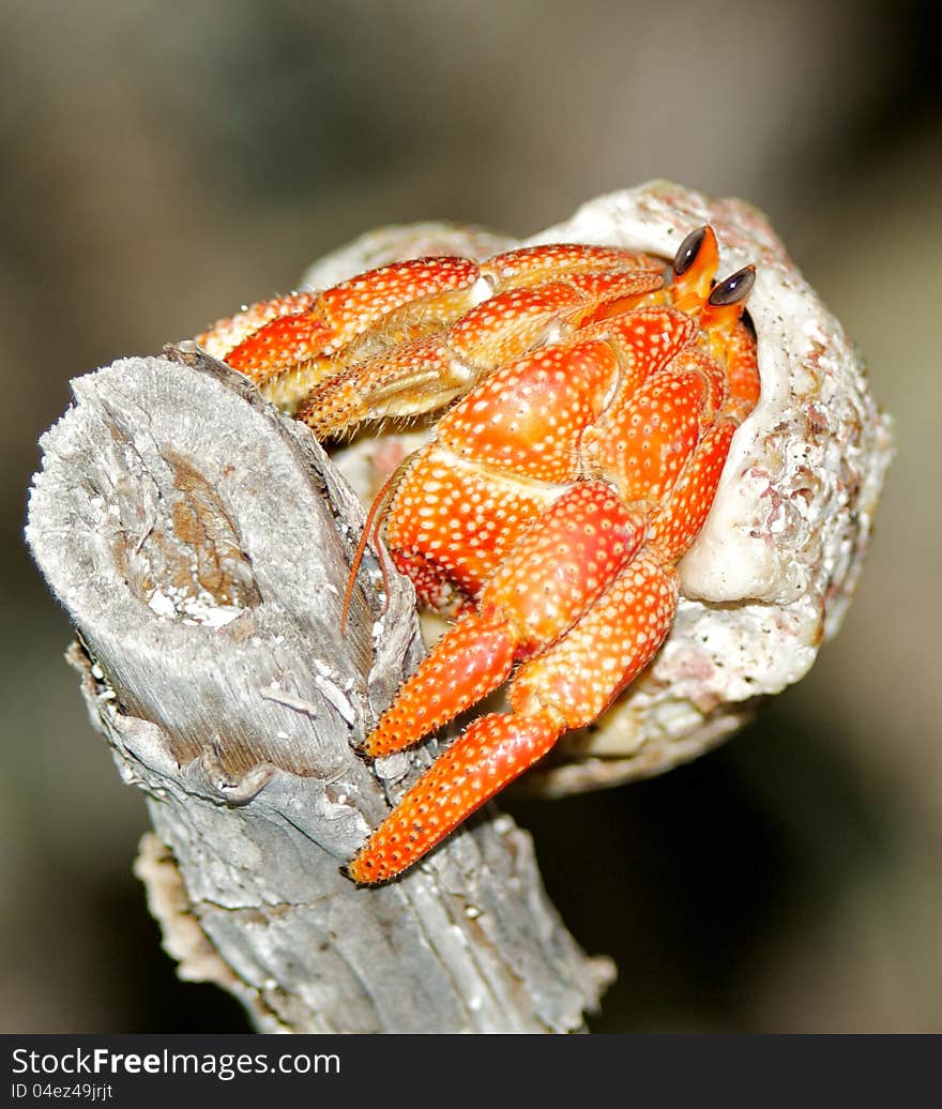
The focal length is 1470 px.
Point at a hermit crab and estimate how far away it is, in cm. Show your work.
Location: (586, 483)
Edges: (552, 233), (625, 776)
Size in pixels = √((625 - 552)² + (776 - 233)²) = 548 px
Real size ≈ 4.7 cm
Distance = focal length × real size / size in pixels = 1470 × 4.7 / 548 = 12.6 cm
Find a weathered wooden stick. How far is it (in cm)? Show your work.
Location: (272, 722)
Edges: (94, 373), (438, 1027)
Size in pixels = √((438 - 94)² + (1027 - 373)²) = 739 px
Real size ≈ 5.5 cm
Distance = focal length × real size / size in pixels = 1470 × 5.5 / 739 = 10.9 cm
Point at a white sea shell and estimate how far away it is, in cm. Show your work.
Location: (759, 501)
Edges: (674, 186), (746, 714)
Size in pixels = √((746 - 674)² + (714 - 186)²) = 533 px
Real size ≈ 4.9 cm
Distance = focal length × real size / size in pixels = 1470 × 4.9 / 533 = 13.5 cm
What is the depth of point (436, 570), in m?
0.125
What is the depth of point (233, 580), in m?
0.111
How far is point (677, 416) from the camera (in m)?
0.124
